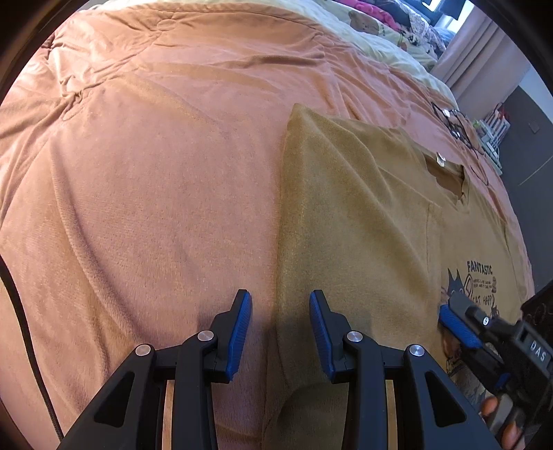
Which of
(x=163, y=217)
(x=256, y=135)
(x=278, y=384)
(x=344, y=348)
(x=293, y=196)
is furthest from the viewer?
(x=256, y=135)

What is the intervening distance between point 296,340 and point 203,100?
0.23 m

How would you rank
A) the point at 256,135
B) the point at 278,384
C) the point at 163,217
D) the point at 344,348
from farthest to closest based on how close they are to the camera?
1. the point at 256,135
2. the point at 163,217
3. the point at 278,384
4. the point at 344,348

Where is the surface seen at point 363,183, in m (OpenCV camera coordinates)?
(0.071, -0.046, 0.161)

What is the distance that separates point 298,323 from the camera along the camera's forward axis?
0.372 feet

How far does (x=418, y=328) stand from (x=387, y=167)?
161 mm

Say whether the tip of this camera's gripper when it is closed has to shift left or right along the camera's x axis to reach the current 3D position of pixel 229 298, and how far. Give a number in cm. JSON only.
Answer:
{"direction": "left", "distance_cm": 2.6}

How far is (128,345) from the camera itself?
0.08 meters

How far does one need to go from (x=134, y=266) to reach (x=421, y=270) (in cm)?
20.9

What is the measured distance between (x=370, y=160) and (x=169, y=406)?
24.1 centimetres

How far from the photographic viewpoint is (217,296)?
112 millimetres

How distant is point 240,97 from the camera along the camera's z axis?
7.72 inches

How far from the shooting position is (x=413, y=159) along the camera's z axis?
0.721 feet

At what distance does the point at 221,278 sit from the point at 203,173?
3.07 inches

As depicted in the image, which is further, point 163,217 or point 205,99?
point 205,99

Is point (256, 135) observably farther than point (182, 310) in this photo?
Yes

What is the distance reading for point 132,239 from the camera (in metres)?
0.11

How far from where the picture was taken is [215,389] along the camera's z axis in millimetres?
89

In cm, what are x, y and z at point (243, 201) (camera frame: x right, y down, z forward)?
(-2.3, -2.5, 14.2)

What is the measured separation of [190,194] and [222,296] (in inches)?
2.83

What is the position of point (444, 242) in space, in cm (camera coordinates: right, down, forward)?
(18.0, 0.4, 17.7)

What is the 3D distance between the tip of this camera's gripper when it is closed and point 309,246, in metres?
0.04

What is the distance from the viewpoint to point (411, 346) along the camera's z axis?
65 mm

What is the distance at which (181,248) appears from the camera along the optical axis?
0.386 ft

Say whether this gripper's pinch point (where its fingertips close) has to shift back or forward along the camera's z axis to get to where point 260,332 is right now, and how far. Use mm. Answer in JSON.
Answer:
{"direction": "back", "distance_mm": 21}

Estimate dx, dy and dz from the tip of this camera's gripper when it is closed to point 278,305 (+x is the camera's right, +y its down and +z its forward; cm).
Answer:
(0.1, 0.3, -1.4)

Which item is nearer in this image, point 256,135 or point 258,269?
point 258,269
